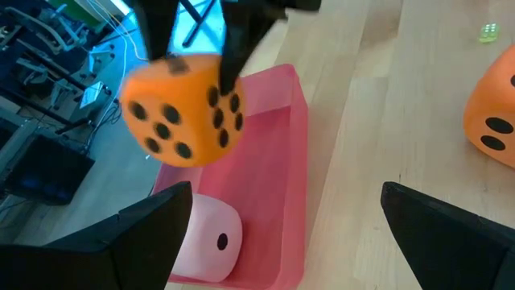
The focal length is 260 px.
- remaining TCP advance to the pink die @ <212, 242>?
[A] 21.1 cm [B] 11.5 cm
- B
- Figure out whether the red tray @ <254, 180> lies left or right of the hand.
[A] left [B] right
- A
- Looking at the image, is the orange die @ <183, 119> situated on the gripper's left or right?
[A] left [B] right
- A
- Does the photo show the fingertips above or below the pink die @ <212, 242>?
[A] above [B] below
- A
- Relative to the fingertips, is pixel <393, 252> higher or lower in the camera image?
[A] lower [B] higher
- A
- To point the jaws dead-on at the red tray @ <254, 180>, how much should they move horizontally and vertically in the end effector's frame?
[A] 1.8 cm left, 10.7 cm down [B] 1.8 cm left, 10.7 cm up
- A
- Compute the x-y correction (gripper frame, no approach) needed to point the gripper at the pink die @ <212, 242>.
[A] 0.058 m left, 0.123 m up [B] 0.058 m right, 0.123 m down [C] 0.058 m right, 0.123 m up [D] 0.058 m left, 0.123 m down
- D
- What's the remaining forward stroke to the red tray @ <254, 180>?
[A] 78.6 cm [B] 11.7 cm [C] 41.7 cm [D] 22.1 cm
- D
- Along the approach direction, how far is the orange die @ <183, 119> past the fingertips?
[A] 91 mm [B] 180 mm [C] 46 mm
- A
